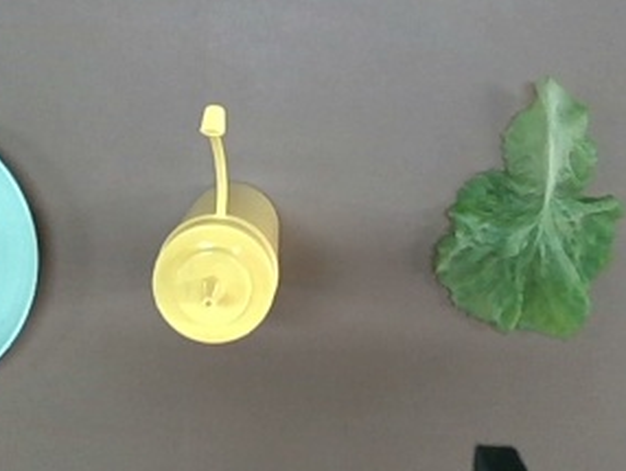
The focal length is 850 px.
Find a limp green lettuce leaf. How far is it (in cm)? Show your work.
Position in the image: (524, 253)
Edges: (494, 328), (577, 104)
Apparent span = √((577 - 494)² + (328 - 104)²) = 239 px
Physical span ≈ 16.2 cm
Distance = focal length · physical span / apparent span = 850 · 16.2 / 239 = 57.6 cm
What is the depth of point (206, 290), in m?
0.42
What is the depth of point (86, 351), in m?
0.59
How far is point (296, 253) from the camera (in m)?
0.58
